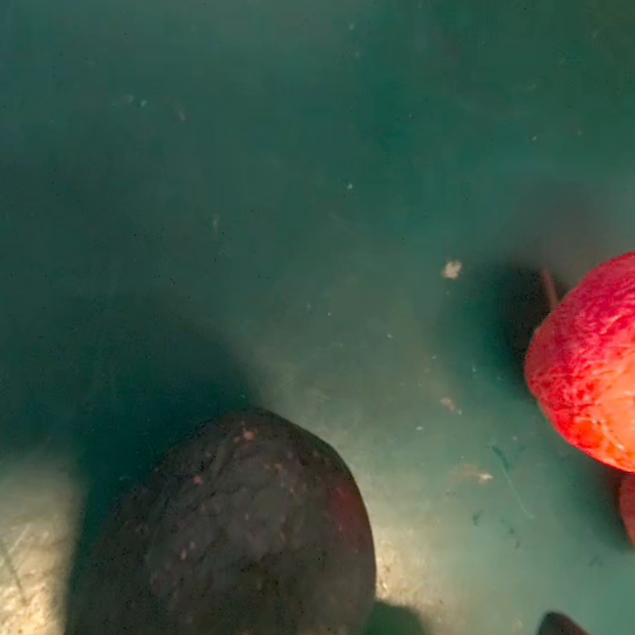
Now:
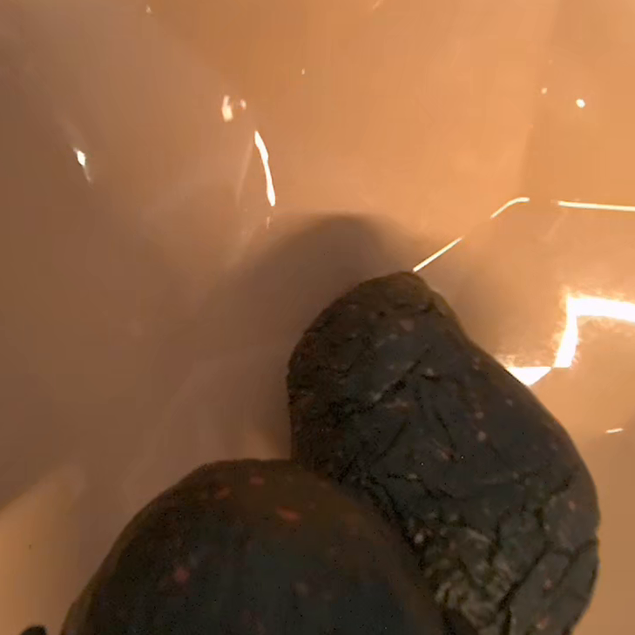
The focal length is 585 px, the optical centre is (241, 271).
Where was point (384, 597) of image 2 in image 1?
moved
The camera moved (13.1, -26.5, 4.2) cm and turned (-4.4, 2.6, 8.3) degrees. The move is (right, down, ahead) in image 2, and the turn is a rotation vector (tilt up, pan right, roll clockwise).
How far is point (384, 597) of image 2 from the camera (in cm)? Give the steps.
Same point in image 1: it moved, so can't triangulate
Depth by eye ~ 7.3 cm
